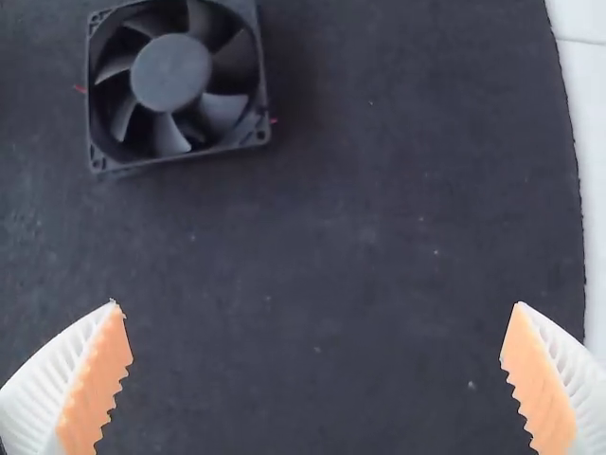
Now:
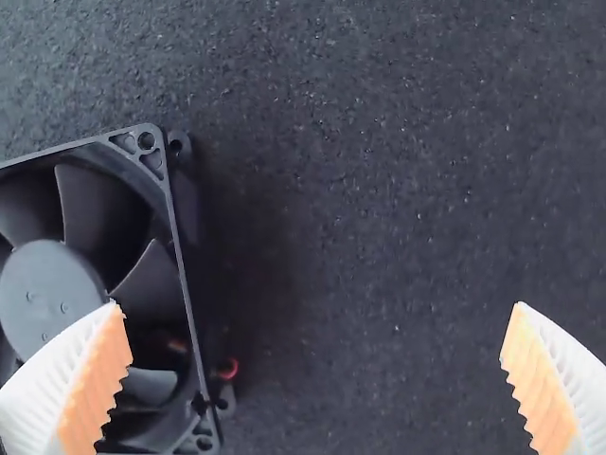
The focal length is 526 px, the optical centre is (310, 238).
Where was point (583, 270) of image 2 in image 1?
[488, 85]
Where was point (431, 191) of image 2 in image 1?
[387, 34]
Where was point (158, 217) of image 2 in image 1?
[246, 20]
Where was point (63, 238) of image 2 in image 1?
[188, 31]
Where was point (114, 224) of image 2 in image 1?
[220, 24]
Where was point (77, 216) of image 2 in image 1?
[198, 20]
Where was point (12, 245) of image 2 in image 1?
[151, 38]
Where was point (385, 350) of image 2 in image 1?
[366, 118]
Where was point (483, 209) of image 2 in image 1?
[418, 45]
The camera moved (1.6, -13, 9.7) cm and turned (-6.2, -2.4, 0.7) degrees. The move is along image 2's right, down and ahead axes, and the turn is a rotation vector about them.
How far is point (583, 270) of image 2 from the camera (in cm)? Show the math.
Same point in image 1: (488, 85)
Lens distortion: too large to triangulate
Depth by eye: about 16.0 cm
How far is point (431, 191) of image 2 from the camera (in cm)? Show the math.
Same point in image 1: (387, 34)
Lens distortion: too large to triangulate
Depth by eye: about 15.8 cm
